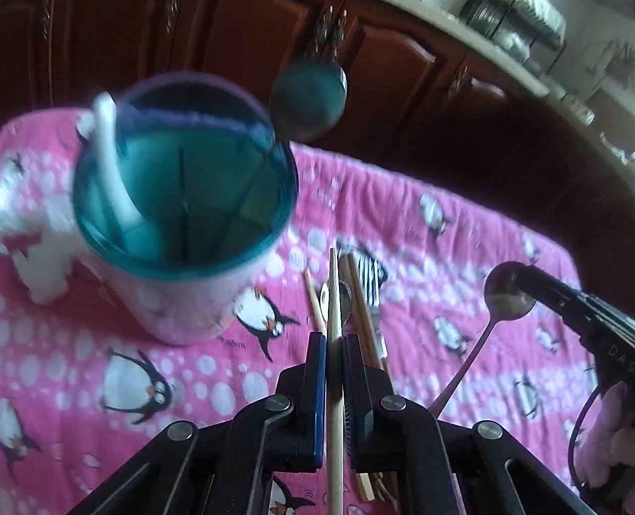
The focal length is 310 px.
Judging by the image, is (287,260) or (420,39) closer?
(287,260)

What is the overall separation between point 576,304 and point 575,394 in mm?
298

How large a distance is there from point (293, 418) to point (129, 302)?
0.125 m

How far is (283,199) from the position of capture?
161mm

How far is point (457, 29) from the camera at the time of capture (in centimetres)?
63.6

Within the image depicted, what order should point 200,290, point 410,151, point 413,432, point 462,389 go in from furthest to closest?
1. point 410,151
2. point 462,389
3. point 200,290
4. point 413,432

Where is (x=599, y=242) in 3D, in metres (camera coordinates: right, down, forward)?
(0.841, -0.056, 0.653)

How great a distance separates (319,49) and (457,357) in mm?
792

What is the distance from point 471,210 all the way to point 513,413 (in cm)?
24.5

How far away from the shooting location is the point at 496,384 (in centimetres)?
26.7

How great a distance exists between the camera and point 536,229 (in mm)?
880

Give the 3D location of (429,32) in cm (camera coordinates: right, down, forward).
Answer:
(30.0, -63.1, 66.4)

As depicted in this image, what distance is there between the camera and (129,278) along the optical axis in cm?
11.5

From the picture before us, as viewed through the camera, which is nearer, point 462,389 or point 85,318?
point 85,318

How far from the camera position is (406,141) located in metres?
0.979

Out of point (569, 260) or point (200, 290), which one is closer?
point (200, 290)

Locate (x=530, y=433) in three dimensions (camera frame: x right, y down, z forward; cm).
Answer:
(22.7, 18.8, 23.8)

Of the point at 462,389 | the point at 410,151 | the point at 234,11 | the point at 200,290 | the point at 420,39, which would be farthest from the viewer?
the point at 410,151

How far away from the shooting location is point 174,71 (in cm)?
67.9

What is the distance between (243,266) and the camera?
0.133 metres

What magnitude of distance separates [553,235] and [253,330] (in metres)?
1.016

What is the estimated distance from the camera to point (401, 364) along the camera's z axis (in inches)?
9.91

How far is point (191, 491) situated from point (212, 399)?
0.470 ft
